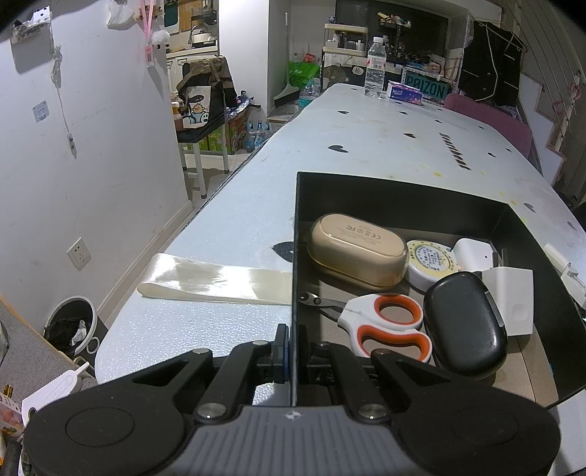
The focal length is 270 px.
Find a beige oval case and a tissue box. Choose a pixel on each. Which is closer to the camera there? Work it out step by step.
Beige oval case: pixel (352, 250), depth: about 17.5 cm
Tissue box: pixel (397, 91), depth: about 75.1 cm
Comparison: 17.5 < 75.1
Answer: beige oval case
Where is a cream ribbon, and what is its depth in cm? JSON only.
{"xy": [171, 276], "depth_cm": 18.8}
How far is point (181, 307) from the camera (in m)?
0.181
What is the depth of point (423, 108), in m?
0.732
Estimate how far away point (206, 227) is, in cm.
24.5
